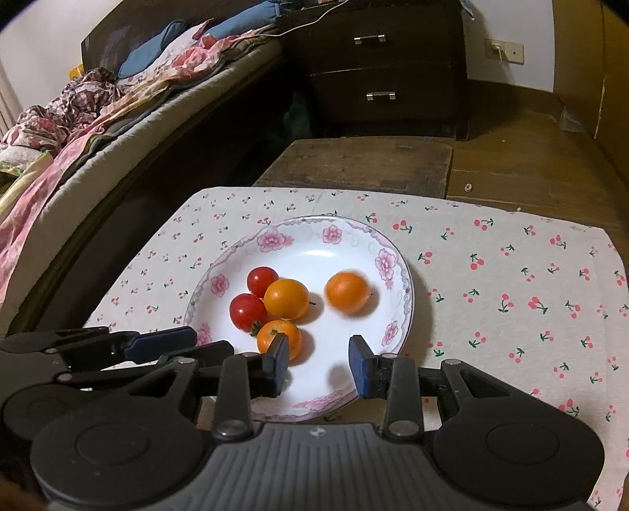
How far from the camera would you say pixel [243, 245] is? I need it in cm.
28.0 cm
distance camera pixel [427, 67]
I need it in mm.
671 mm
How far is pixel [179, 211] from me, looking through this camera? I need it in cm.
42.8 cm
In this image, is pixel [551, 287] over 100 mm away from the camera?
yes
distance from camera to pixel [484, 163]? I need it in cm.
73.7 cm
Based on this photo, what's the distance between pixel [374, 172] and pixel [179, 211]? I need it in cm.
30.4 cm
